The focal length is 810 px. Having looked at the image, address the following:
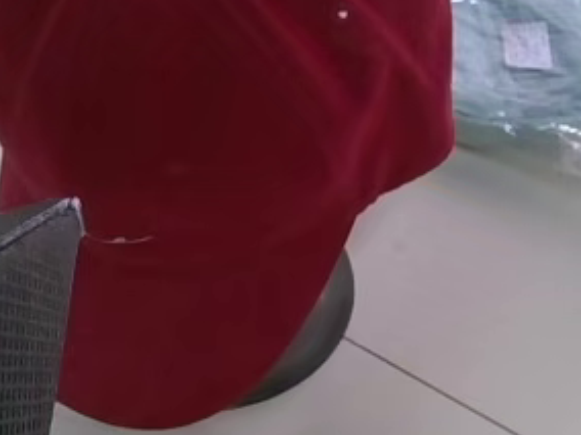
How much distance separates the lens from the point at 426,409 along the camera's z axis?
366 mm

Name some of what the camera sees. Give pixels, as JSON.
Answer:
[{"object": "hat stand", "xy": [320, 315]}]

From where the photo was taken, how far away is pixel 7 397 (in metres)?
0.075

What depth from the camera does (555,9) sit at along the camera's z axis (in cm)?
47.5

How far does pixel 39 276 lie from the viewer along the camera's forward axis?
87 millimetres
